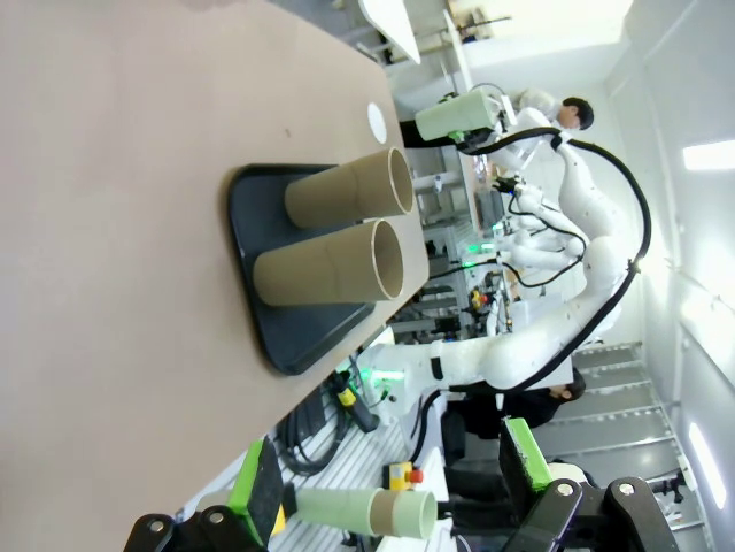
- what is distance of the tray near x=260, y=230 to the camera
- 496 mm, roughly.
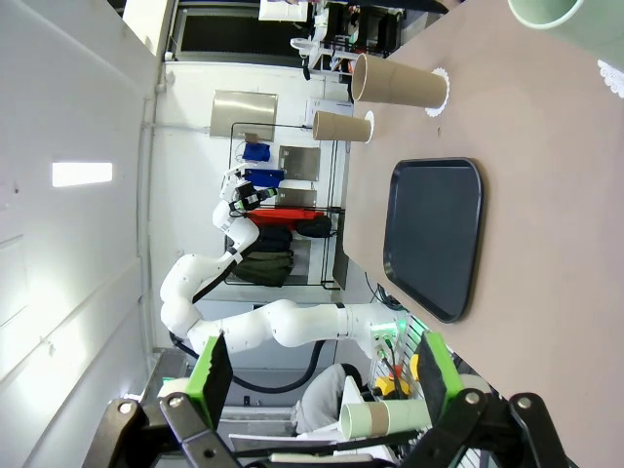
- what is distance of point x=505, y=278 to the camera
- 416 mm, roughly.
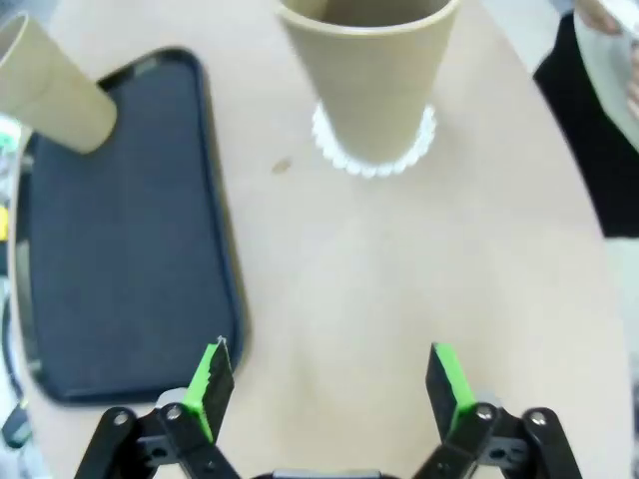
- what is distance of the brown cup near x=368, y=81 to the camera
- 148 mm, roughly.
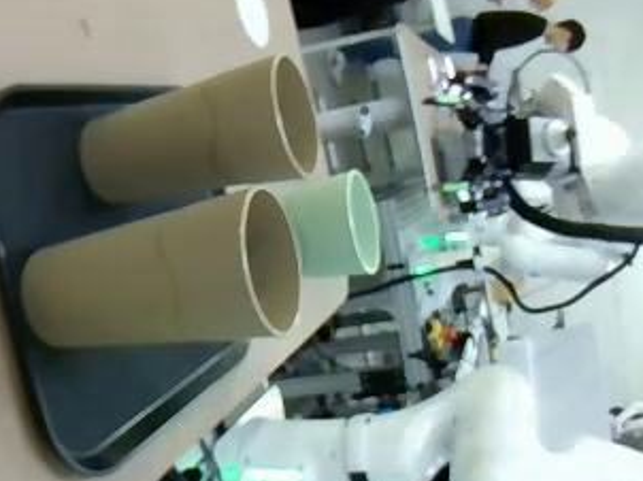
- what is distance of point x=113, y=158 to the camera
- 524 mm, roughly.
